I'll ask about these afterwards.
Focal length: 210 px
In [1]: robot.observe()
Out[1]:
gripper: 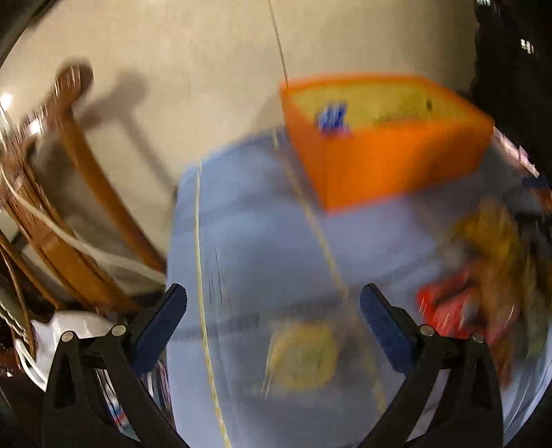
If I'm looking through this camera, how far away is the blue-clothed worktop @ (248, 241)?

Approximately 245 millimetres.

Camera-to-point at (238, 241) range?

Estimated at 248 millimetres.

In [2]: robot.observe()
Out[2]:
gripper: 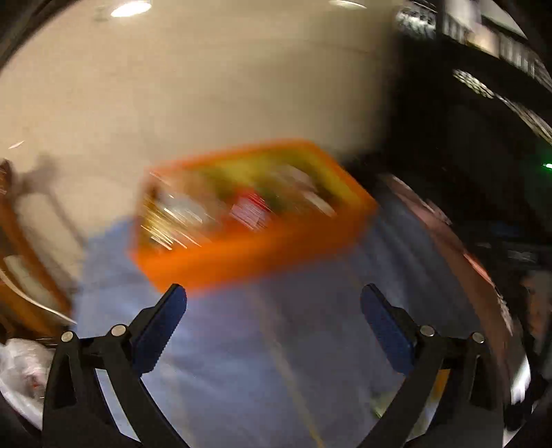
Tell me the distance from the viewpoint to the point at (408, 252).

349 millimetres.

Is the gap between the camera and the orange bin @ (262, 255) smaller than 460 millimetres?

Yes.

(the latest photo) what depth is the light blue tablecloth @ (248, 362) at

Roughly 228 millimetres.

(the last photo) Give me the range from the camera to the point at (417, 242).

About 366 millimetres from the camera.

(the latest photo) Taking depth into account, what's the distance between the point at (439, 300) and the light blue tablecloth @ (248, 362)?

It's about 329 millimetres.

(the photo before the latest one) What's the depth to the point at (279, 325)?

Maybe 183 millimetres.

